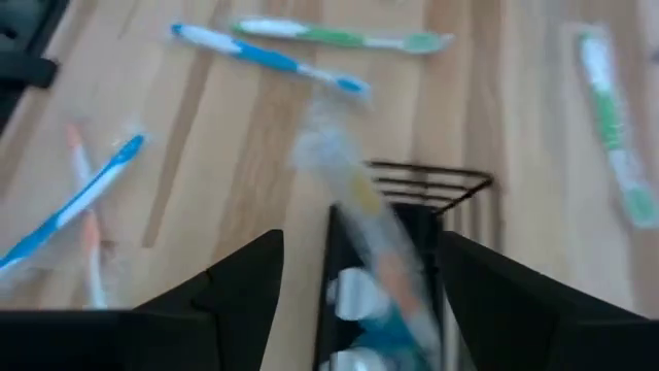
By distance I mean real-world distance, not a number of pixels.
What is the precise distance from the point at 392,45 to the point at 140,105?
22.1cm

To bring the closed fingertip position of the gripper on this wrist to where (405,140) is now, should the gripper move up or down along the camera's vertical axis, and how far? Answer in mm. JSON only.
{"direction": "up", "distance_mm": 56}

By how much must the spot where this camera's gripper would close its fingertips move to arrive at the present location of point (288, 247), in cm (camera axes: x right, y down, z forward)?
(-4.0, 2.6, 13.6)

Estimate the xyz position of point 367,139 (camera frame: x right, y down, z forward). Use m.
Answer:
(0.030, -0.038, 0.272)

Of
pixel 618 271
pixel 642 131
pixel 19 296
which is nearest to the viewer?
pixel 19 296

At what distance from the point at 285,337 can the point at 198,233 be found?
97 mm

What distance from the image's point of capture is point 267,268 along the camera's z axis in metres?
0.086

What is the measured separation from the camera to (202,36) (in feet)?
0.942

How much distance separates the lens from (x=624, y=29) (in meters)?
0.315

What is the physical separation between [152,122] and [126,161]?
45 millimetres

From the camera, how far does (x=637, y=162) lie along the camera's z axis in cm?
27.6

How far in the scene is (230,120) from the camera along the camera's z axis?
27.3 centimetres

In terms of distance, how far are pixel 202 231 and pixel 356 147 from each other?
0.442ft

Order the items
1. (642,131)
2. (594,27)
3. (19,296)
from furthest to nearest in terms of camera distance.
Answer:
1. (594,27)
2. (642,131)
3. (19,296)

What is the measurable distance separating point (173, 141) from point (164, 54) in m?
0.085

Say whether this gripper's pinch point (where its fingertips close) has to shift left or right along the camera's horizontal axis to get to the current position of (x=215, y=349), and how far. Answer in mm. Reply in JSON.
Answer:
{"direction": "left", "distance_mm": 31}

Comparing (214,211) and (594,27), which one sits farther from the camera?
(594,27)

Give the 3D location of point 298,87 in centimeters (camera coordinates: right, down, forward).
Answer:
(-2.7, -8.5, 28.4)

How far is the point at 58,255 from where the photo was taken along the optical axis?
9.34 inches

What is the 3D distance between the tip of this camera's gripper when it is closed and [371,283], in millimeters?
50

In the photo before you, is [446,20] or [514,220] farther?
[446,20]

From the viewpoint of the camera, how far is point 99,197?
0.821ft

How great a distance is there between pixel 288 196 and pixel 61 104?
0.666ft

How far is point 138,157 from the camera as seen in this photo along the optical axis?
261 mm

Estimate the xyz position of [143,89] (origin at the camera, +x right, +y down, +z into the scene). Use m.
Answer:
(-0.156, -0.082, 0.278)

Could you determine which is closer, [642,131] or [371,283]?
[371,283]

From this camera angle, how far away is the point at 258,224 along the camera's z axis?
0.818ft
